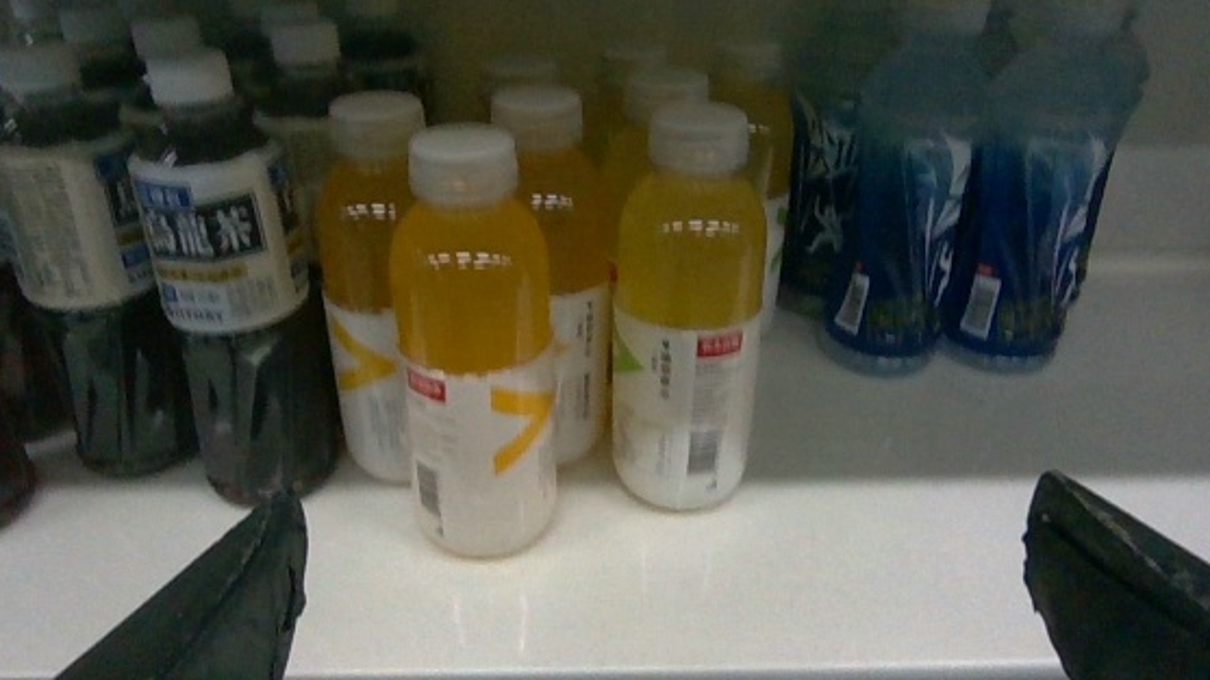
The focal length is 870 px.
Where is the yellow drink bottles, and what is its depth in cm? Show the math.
Position in the image: (481, 340)
Endpoints: (398, 347), (552, 334)
Size in the image = sqrt((552 - 398)^2 + (347 - 334)^2) = 155 px
Real size: about 6.0 cm
Depth = focal length * real size / size in the image = 870 * 6.0 / 155 = 33.7 cm
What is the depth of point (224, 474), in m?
0.404
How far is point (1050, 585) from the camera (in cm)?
9.5
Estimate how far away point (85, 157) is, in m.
0.358
